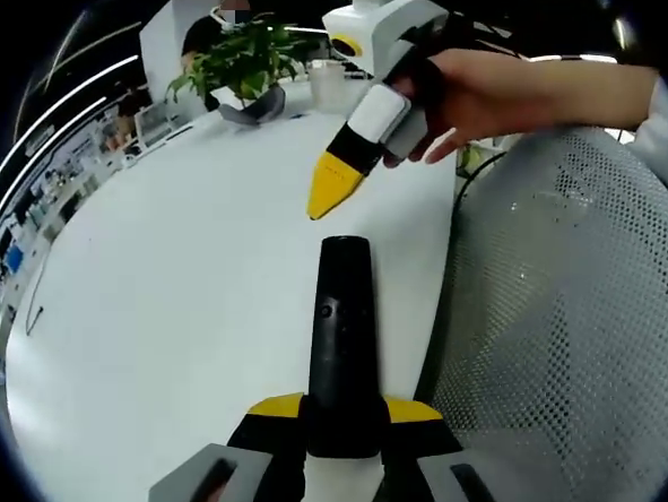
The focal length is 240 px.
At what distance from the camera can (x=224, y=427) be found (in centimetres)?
10.5

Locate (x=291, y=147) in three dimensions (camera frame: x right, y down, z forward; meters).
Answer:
(-0.073, -0.176, 0.374)

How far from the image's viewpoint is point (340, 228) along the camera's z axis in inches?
8.51

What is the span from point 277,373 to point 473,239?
0.181 metres

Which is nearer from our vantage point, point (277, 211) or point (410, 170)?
point (277, 211)

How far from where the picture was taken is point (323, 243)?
0.180m

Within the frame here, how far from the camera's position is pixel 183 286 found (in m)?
0.186

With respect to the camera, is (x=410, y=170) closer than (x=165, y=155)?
Yes

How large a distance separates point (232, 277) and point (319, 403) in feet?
0.426

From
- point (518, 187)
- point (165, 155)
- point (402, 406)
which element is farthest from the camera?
point (165, 155)

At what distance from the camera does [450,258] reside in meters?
0.197

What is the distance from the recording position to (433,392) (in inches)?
4.92

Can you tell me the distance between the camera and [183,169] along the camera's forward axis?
40.0cm

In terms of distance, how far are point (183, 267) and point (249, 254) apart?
7.4cm

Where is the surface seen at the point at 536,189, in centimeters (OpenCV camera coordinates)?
(13.5, -4.7, 11.5)

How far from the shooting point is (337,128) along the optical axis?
427mm

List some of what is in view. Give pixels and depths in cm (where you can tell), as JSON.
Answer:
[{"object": "white table", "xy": [175, 278], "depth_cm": 19.4}, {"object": "white cup", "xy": [326, 84], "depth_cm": 45.3}, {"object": "long black remote control", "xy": [343, 326], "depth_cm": 11.9}, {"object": "potted plant", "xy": [244, 59]}, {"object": "thin cable", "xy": [31, 325]}]

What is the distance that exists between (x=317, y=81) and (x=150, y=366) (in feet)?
1.918
